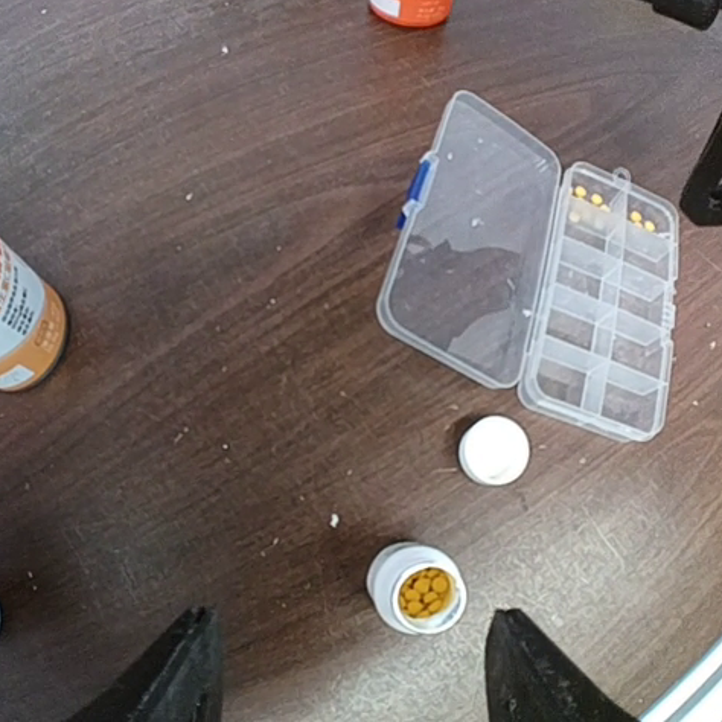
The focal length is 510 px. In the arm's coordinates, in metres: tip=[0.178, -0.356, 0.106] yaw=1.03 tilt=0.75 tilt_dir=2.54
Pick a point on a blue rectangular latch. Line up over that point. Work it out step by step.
Blue rectangular latch: at (416, 192)
Where the gripper would land: (340, 591)
Offset right in the image ≈ 0.026 m
Offset up in the image ≈ 0.147 m
Image right, in the arm's axes = (cos(yaw), sin(yaw)) = (cos(1.03), sin(1.03)) = (0.515, 0.857)
Image up, in the arm's axes = (-sin(yaw), cos(yaw)) = (-0.857, 0.515)
Move = offset right × image right + offset up × image up = 0.026 × (0.515, 0.857) + 0.147 × (-0.857, 0.515) = (-0.113, 0.098) m
Goal = tip + move = (0.178, -0.356) + (-0.113, 0.098) = (0.065, -0.258) m
Length of the move = √((-0.113)² + 0.098²) = 0.150 m
Lined up already (within 0.02 m)? 0.150 ≥ 0.02, so no
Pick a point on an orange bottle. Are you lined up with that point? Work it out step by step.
Orange bottle: at (419, 9)
Where the gripper would land: (340, 591)
Offset right in the image ≈ 0.042 m
Offset up in the image ≈ 0.310 m
Image right, in the arm's axes = (cos(yaw), sin(yaw)) = (cos(1.03), sin(1.03)) = (0.515, 0.857)
Image up, in the arm's axes = (-sin(yaw), cos(yaw)) = (-0.857, 0.515)
Move = offset right × image right + offset up × image up = 0.042 × (0.515, 0.857) + 0.310 × (-0.857, 0.515) = (-0.244, 0.196) m
Goal = tip + move = (0.178, -0.356) + (-0.244, 0.196) = (-0.066, -0.160) m
Length of the move = √((-0.244)² + 0.196²) = 0.313 m
Lined up (within 0.02 m)? 0.313 ≥ 0.02, so no
